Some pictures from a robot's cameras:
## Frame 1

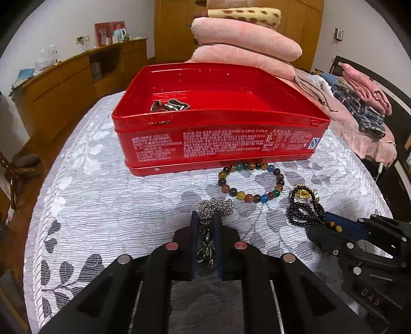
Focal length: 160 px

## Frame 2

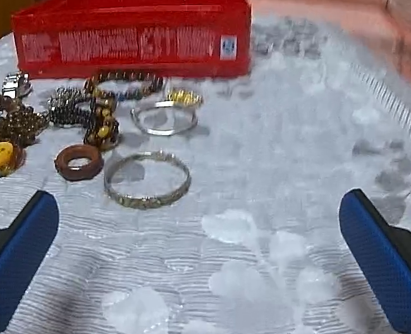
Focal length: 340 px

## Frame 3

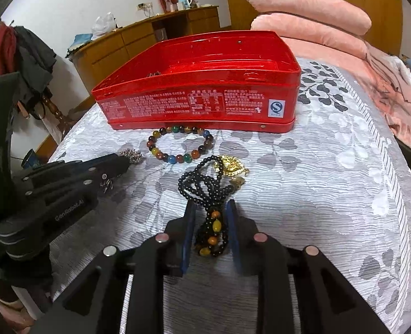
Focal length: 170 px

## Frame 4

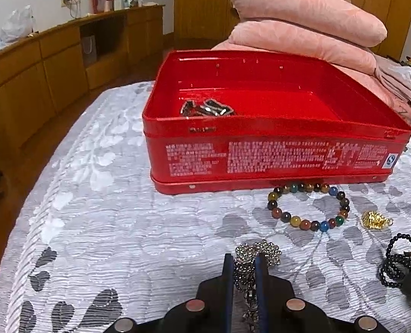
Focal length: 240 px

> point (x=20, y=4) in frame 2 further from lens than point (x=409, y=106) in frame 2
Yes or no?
yes
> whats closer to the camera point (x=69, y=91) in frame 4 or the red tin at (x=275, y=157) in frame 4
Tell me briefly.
Pretty sure it's the red tin at (x=275, y=157) in frame 4.
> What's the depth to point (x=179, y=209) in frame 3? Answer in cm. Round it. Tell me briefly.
Roughly 13 cm from the viewpoint.
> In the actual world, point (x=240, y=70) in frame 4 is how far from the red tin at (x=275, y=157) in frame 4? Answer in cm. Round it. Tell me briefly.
I get 22 cm.
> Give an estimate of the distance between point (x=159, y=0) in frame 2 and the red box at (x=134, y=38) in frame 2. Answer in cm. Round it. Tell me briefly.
Best guess: 22 cm.
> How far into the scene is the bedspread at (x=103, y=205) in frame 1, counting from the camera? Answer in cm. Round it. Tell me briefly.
Estimated at 13 cm.
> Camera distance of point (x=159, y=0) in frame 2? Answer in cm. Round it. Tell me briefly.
Approximately 47 cm.
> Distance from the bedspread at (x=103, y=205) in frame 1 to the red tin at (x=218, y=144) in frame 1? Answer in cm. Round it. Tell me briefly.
It comes to 12 cm.
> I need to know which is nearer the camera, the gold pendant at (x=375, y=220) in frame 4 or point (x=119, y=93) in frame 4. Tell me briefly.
Pretty sure it's the gold pendant at (x=375, y=220) in frame 4.
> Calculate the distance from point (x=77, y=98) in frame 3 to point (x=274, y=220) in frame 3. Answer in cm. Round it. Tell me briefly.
Approximately 206 cm.
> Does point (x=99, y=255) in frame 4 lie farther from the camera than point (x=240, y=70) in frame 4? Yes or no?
no
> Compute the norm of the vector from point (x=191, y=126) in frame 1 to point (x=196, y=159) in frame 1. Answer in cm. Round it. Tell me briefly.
It's about 4 cm.
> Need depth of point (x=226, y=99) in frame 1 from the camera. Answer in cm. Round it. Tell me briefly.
Approximately 29 cm.
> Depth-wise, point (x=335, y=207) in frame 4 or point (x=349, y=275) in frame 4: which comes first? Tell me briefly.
point (x=349, y=275) in frame 4
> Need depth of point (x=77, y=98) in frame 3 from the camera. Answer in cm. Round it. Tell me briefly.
Roughly 136 cm.
